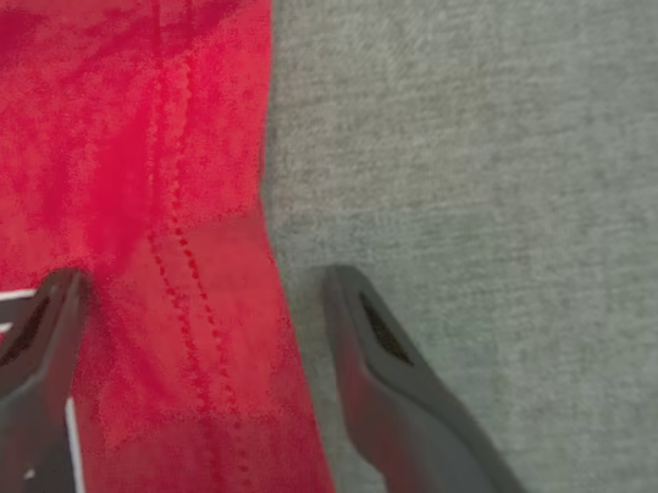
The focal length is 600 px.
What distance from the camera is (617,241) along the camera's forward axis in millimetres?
110

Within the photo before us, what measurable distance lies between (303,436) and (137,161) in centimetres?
5.1

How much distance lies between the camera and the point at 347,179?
0.345 feet

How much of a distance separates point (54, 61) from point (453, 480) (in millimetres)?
80

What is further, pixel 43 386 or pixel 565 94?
pixel 565 94

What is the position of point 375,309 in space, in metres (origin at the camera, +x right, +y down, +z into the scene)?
(0.006, 0.009, 0.094)

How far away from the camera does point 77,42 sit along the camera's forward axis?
88 mm

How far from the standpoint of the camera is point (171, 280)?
0.093 m

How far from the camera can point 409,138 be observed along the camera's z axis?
10.6cm

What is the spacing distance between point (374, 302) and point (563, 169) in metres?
0.039

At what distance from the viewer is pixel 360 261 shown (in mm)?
105

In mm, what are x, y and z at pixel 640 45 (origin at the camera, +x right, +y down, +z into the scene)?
(49, -33, 111)

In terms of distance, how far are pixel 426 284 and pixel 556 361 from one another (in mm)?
24

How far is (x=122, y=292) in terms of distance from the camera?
93 mm

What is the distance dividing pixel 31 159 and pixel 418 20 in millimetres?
69

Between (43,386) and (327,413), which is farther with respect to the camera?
(327,413)

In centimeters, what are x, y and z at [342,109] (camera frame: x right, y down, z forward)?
(0.2, -2.3, 10.5)

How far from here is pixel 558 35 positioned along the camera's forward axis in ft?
0.359

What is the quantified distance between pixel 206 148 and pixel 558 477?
78mm

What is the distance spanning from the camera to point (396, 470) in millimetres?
80

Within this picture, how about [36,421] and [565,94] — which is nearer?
[36,421]
